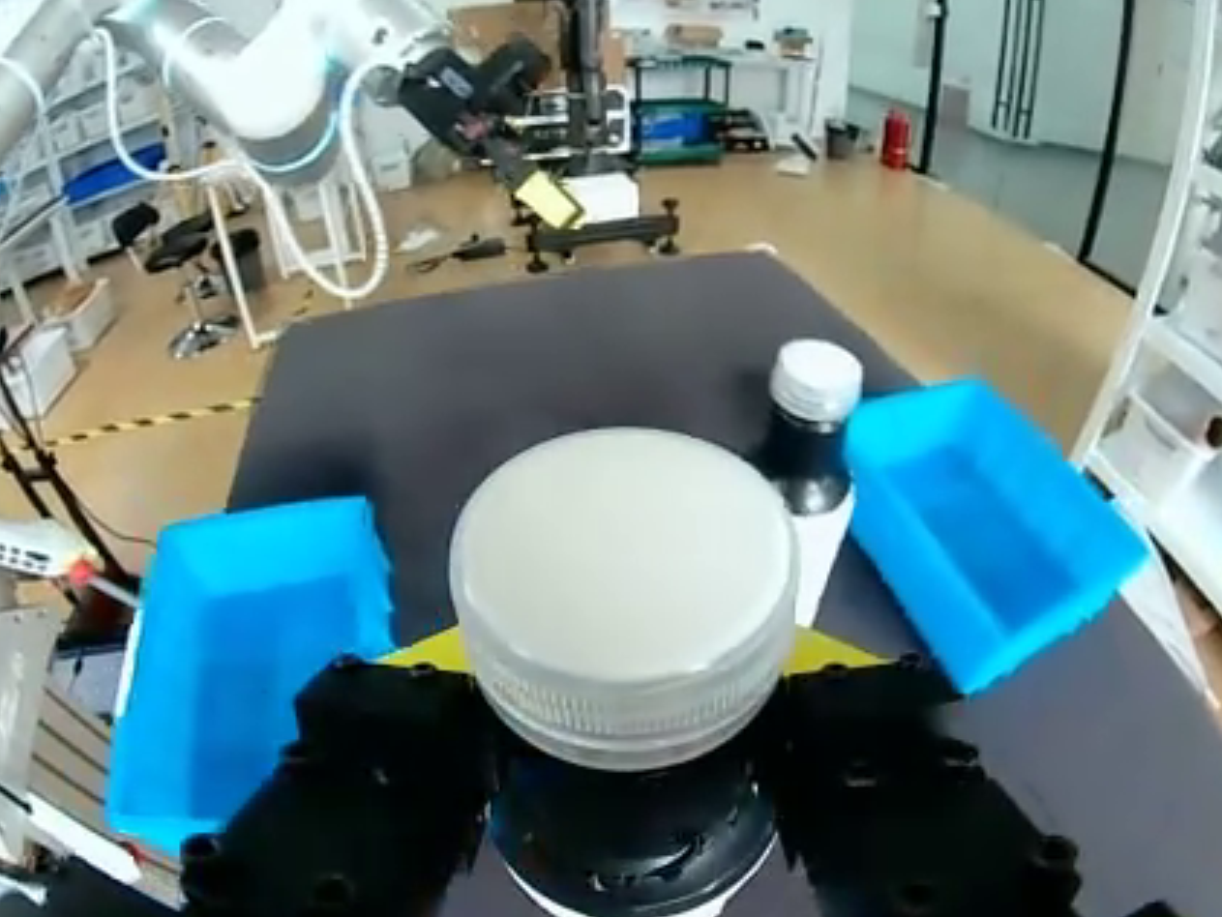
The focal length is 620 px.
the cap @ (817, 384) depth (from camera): 265 mm.
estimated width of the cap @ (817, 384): 41 mm.
